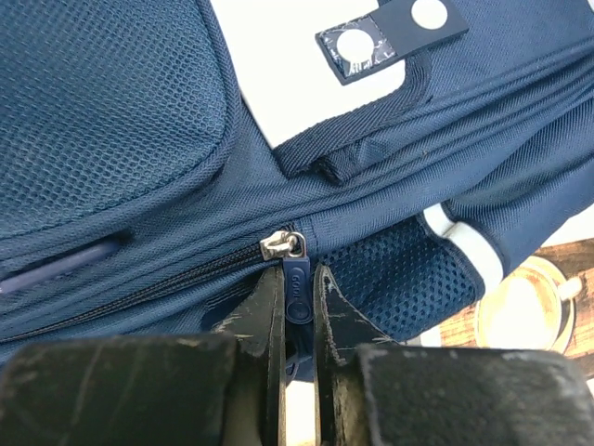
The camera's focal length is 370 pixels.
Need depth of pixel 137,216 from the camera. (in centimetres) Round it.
10 cm
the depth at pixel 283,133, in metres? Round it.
0.13 m
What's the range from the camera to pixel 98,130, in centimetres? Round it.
10 cm
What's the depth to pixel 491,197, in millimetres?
162 mm
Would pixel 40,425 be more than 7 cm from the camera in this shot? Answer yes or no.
no
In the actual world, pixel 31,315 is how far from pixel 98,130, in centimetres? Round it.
6 cm
